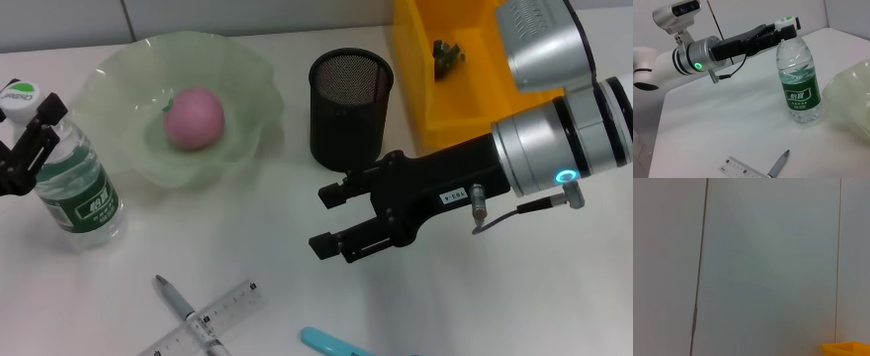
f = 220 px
1. How far does the camera sit from the spot at pixel 637,122? Roughly is fine.
Somewhere near 77 cm.
2. How far does the camera sit from the upright bottle near 799,89? Roughly is fine.
Somewhere near 35 cm.
3. How far does the camera sit from the spot at pixel 766,87? Roughly is fine.
Somewhere near 56 cm.
4. How far does the camera sit from the spot at pixel 684,141? Roughly is fine.
Somewhere near 48 cm.
5. How far does the camera sit from the spot at pixel 636,96? Roughly is fine.
Somewhere near 73 cm.
